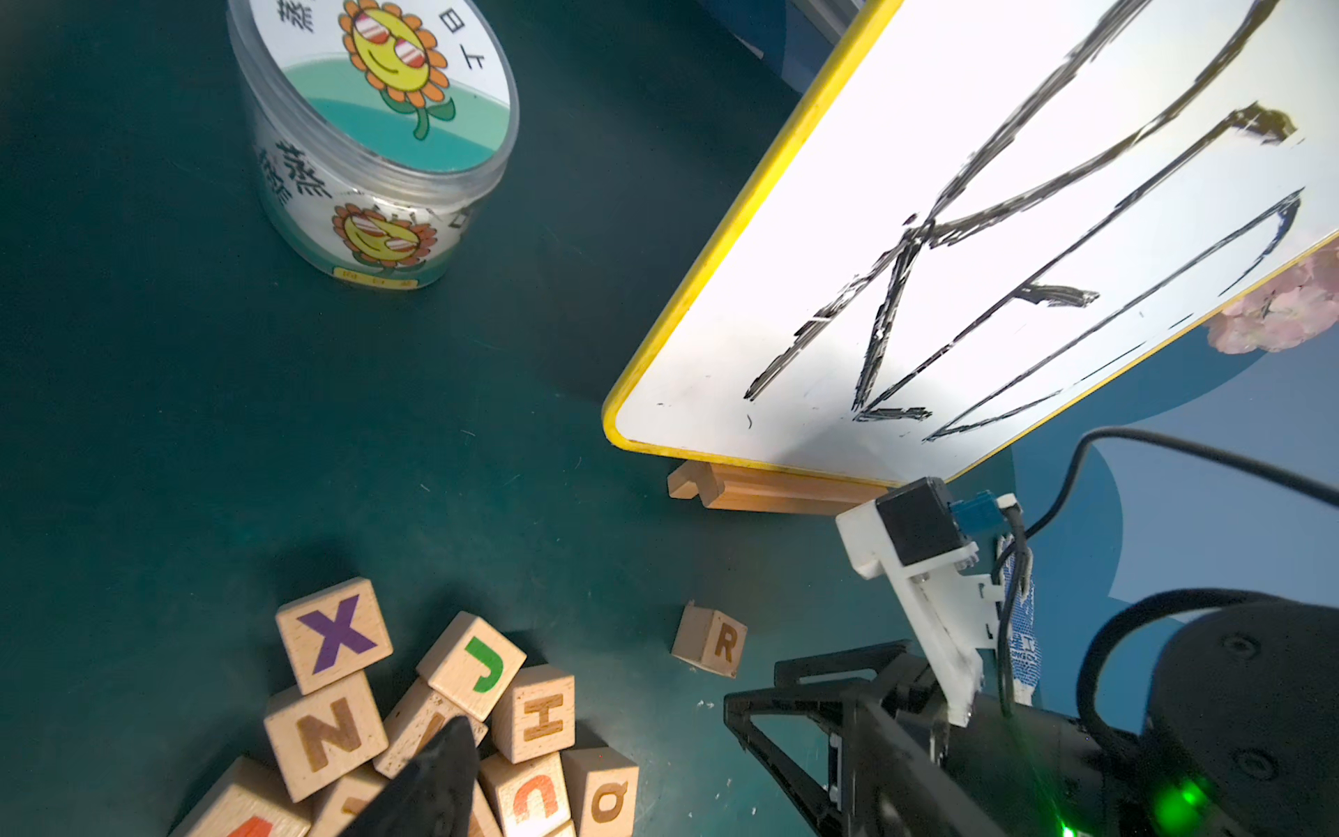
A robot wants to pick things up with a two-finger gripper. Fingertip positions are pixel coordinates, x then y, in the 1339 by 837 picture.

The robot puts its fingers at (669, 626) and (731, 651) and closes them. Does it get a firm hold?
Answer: Yes

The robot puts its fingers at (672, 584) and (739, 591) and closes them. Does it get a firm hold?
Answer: No

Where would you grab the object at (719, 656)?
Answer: [[672, 708], [720, 575]]

